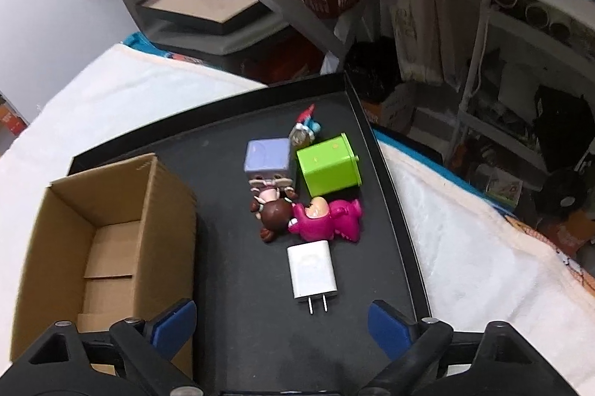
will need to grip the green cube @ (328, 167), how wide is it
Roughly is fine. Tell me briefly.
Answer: Just about 5 centimetres.
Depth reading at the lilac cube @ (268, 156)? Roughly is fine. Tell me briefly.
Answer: 29 centimetres from the camera.
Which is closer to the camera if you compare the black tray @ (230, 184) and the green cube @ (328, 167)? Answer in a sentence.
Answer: The green cube is closer.
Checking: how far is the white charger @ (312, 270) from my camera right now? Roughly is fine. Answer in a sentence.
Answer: It's roughly 26 centimetres from the lens.
